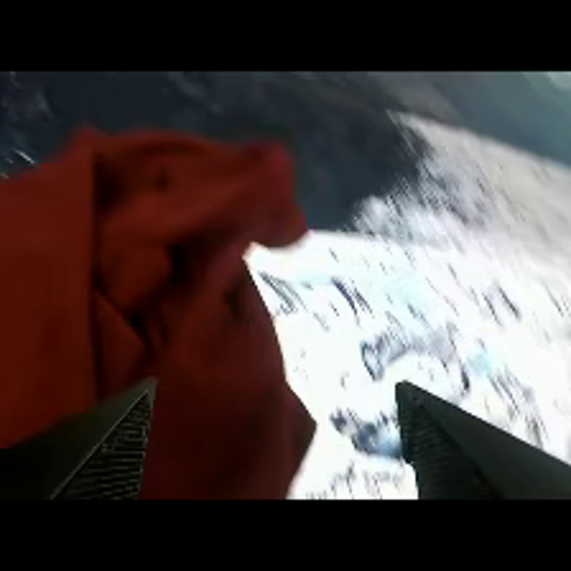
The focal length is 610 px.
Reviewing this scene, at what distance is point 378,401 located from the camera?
401mm

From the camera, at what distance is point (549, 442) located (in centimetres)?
41.7

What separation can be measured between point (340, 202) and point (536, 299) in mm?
165

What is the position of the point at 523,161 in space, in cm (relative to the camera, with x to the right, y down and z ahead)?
(18.7, -9.8, 44.5)

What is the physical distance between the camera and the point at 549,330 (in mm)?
440

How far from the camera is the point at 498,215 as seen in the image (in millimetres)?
430

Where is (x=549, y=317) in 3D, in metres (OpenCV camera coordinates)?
(0.205, 0.015, 0.443)

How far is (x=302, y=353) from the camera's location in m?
0.401

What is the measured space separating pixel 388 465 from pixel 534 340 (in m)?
0.143

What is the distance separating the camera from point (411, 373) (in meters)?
0.411

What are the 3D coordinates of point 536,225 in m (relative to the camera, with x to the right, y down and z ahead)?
(0.192, -0.050, 0.435)

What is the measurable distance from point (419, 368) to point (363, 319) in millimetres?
50

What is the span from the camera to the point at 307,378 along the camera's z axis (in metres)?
0.397

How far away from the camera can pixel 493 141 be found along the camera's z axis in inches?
17.44

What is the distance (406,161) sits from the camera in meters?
0.424

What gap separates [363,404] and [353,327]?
0.166 ft

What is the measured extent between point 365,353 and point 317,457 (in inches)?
2.98

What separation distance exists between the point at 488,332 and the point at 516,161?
4.98 inches
